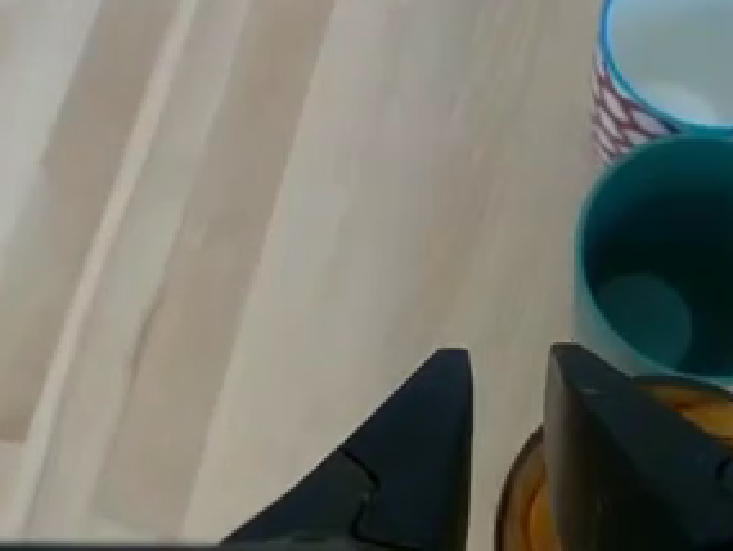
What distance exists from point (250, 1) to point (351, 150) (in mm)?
117

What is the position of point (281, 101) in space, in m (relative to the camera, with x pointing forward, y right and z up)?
(0.484, -0.048, 0.101)

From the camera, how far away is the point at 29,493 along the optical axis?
17.51 inches

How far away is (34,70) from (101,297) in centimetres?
15.0

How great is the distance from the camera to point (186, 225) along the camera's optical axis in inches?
18.55

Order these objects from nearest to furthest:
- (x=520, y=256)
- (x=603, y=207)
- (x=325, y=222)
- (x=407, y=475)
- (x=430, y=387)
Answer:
1. (x=407, y=475)
2. (x=430, y=387)
3. (x=603, y=207)
4. (x=520, y=256)
5. (x=325, y=222)

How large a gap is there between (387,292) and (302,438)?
0.288ft

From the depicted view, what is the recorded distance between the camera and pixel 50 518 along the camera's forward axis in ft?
1.444

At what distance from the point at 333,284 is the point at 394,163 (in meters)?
0.077

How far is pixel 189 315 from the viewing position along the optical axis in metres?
0.458

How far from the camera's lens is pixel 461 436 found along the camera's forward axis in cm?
8.0

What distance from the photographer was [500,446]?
1.279 feet

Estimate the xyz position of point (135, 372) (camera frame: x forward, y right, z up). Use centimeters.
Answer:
(45.4, -12.1, -5.1)

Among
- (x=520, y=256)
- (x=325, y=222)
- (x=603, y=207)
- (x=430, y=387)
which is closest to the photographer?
(x=430, y=387)

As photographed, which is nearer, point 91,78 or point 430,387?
point 430,387

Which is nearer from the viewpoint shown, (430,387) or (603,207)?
(430,387)

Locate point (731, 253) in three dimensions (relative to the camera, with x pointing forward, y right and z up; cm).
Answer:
(33.0, 15.0, 0.9)

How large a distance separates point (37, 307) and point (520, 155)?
0.899 feet

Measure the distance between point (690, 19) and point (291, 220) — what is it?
235mm

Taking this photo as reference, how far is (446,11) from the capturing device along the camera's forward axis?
0.486m

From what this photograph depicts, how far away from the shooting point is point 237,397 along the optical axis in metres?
0.444

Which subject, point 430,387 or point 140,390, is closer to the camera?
point 430,387

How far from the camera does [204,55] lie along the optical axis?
0.497 meters
